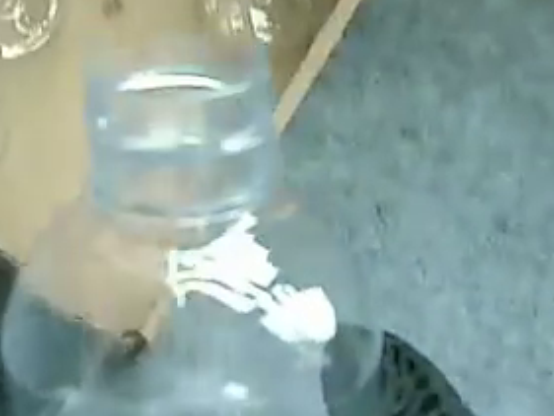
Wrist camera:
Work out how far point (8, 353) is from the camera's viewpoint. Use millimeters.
about 111 mm
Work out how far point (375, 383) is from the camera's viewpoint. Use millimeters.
about 111 mm
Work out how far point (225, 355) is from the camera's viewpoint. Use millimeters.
about 104 mm
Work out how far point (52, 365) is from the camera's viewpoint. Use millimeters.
about 106 mm
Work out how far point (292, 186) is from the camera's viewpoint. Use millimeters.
about 284 mm
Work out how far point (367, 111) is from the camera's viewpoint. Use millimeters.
about 298 mm
